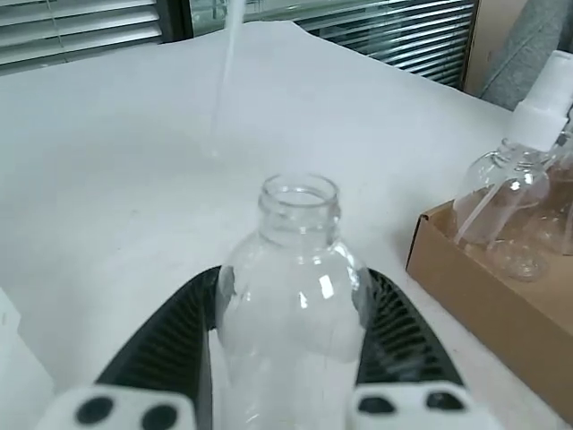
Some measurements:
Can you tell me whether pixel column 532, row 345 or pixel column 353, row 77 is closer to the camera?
Pixel column 532, row 345
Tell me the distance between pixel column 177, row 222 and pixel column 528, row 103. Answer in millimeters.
240mm
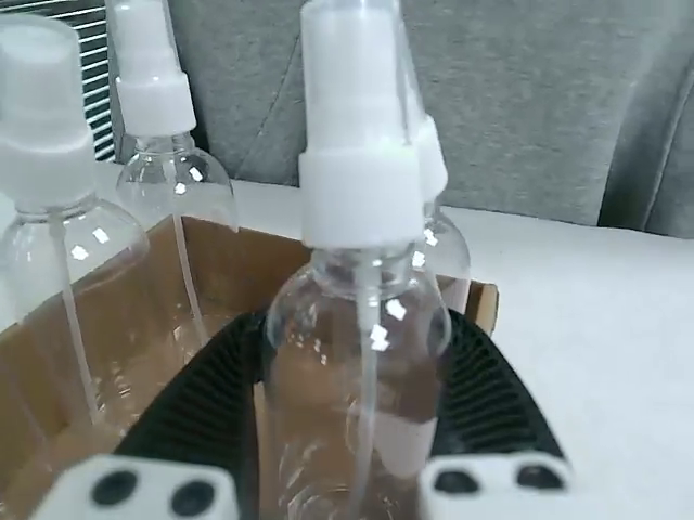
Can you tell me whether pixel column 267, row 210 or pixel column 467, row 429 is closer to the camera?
Pixel column 467, row 429
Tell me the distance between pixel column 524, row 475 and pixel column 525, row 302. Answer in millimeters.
212mm
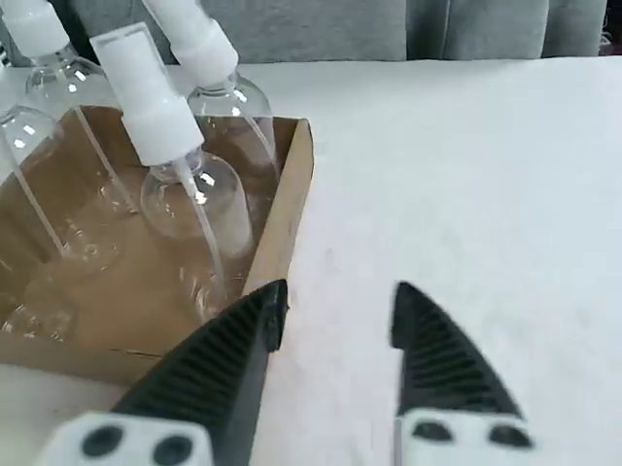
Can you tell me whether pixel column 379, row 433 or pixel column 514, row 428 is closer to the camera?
Pixel column 514, row 428
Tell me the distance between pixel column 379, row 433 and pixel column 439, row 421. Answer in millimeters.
130mm
